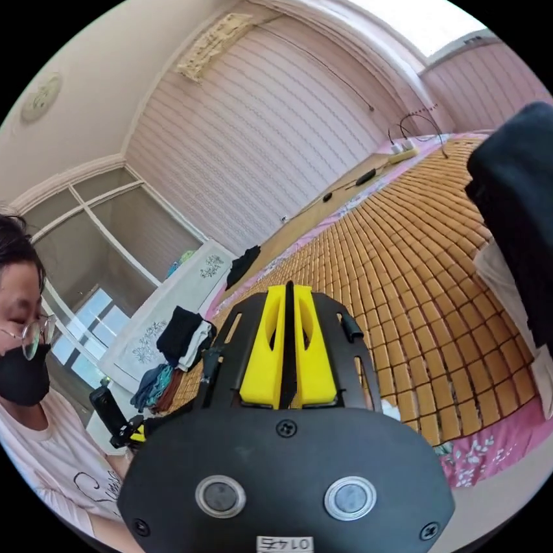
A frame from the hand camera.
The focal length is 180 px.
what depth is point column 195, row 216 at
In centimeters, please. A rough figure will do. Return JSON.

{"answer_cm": 208}

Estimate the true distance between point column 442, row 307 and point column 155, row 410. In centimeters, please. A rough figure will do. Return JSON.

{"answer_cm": 126}

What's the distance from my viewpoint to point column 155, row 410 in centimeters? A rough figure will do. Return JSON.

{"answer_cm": 71}

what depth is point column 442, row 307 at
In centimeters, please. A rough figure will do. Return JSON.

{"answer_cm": 19}

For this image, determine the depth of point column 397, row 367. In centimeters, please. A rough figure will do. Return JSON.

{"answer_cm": 19}

